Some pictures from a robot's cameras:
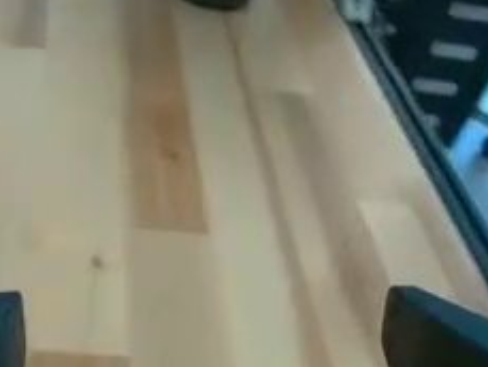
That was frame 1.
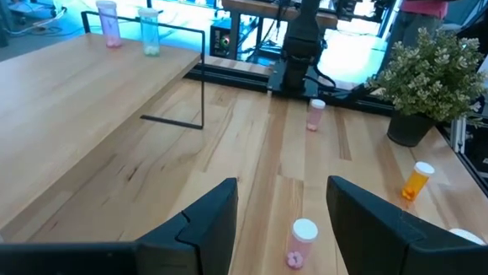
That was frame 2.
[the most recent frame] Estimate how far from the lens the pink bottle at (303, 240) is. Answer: Roughly 10.9 inches.
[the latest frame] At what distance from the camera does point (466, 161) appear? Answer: Roughly 20.9 inches.
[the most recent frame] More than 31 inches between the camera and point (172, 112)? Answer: No.
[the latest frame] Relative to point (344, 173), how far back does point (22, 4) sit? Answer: Roughly 120.7 inches.
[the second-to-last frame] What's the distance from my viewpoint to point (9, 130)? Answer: Roughly 14.1 inches.
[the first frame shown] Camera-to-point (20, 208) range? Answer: Roughly 12.5 inches.
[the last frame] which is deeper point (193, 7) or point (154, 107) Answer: Point (193, 7).
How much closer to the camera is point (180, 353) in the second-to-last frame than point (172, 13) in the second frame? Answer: 138.9 inches.
